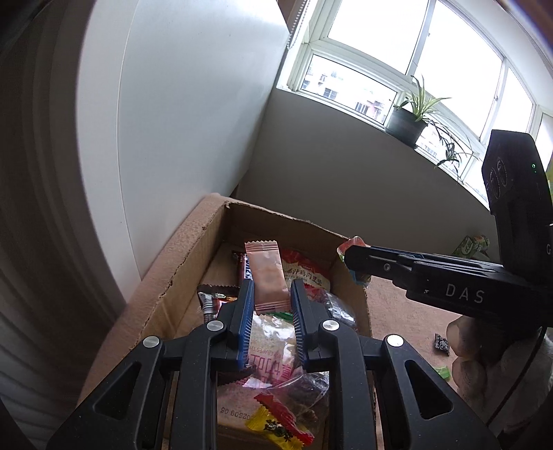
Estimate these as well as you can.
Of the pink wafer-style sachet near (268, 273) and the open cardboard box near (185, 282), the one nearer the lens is the pink wafer-style sachet.
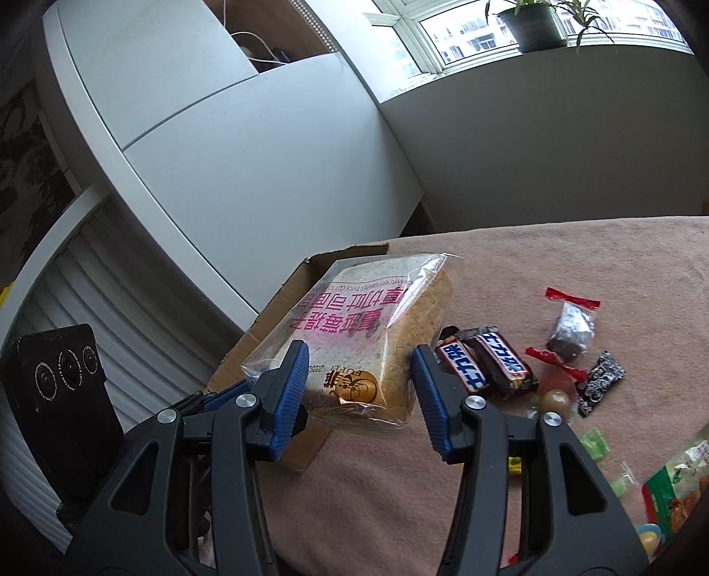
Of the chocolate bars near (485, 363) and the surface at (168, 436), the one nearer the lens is the surface at (168, 436).
